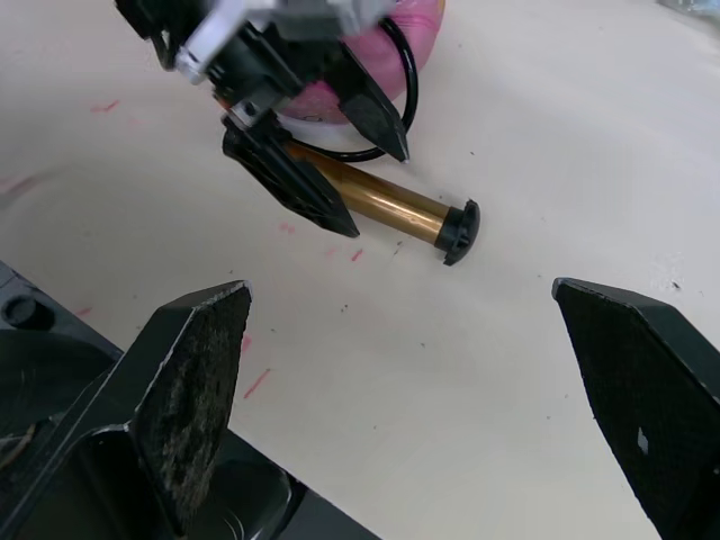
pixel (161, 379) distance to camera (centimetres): 6
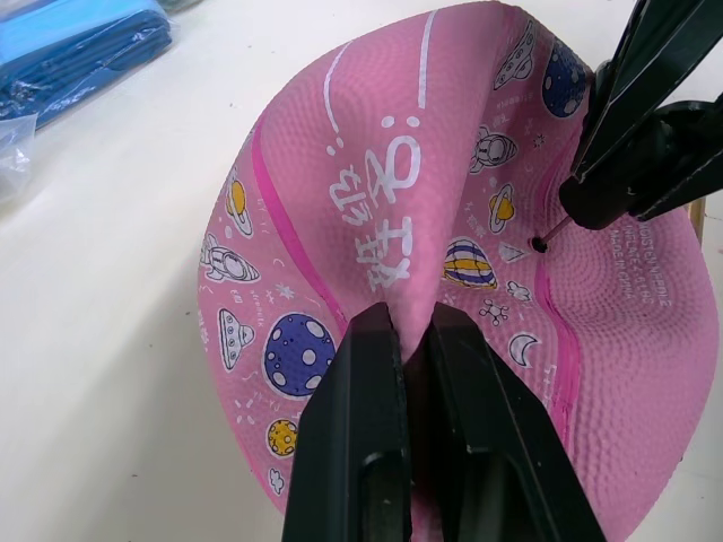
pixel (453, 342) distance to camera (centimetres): 7
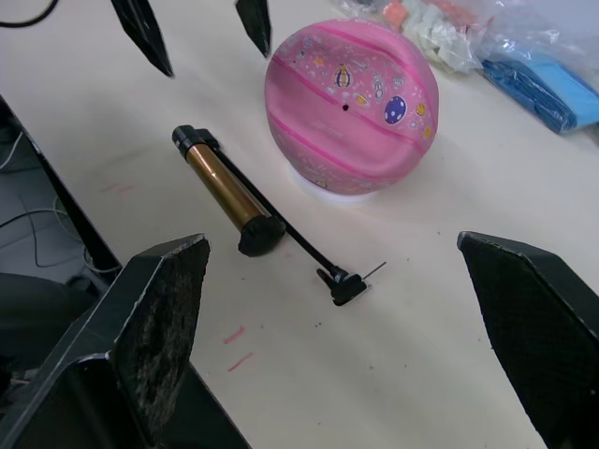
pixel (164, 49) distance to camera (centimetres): 24
